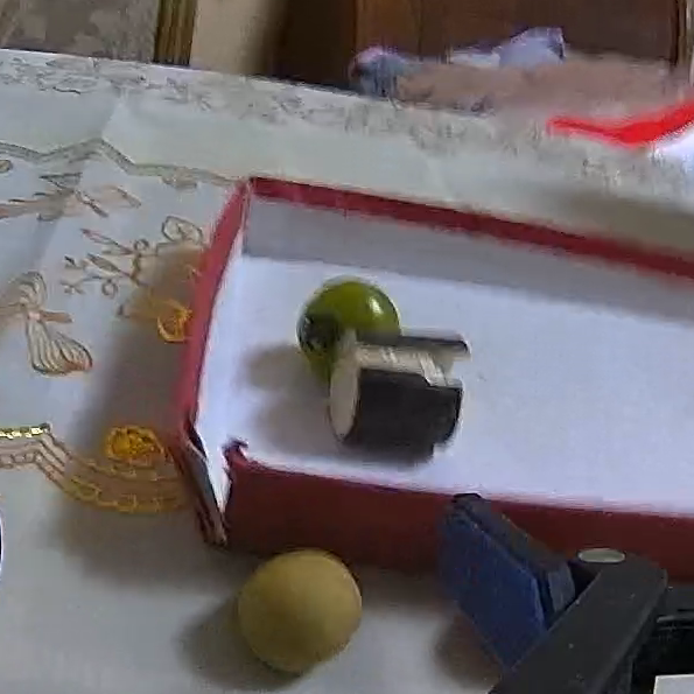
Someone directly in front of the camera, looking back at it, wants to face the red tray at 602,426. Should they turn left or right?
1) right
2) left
2
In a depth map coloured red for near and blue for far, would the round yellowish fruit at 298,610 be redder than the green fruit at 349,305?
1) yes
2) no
1
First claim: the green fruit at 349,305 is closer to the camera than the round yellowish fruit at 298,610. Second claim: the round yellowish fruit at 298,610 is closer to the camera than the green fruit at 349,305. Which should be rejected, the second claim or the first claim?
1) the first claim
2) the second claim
1
